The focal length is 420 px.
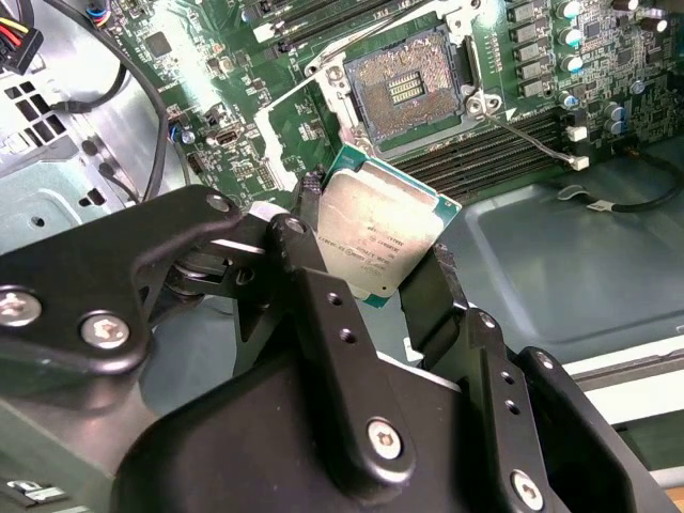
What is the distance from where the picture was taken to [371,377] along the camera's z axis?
2.87 inches

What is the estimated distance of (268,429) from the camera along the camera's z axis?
0.063 m

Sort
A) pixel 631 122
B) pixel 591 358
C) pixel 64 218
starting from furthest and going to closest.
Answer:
pixel 631 122
pixel 64 218
pixel 591 358

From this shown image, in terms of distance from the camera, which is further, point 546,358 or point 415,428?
point 546,358

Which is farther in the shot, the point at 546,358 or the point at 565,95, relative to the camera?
the point at 565,95

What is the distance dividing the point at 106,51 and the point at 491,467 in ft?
0.939

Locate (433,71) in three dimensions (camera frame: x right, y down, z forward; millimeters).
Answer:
(53, -104, 240)

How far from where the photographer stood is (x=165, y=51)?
0.235 m

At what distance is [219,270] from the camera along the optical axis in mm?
107

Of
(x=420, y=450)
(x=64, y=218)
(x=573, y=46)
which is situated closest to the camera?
(x=420, y=450)

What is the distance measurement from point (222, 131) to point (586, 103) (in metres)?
0.220

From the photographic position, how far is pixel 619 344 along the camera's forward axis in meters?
0.175

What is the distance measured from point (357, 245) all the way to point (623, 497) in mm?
97

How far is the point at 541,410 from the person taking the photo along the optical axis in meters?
0.104

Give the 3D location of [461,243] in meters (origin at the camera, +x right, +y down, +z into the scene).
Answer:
(0.076, -0.007, 0.266)

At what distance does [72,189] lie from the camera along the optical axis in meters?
0.193

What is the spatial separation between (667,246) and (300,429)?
224 millimetres

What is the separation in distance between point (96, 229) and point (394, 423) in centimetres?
6.4

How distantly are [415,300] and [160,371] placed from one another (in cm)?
20.8

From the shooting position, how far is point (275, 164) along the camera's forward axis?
0.701 ft

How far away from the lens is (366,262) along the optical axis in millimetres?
152

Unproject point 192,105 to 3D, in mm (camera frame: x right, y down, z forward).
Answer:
(-89, -89, 252)

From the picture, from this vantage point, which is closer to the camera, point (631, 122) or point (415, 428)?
point (415, 428)
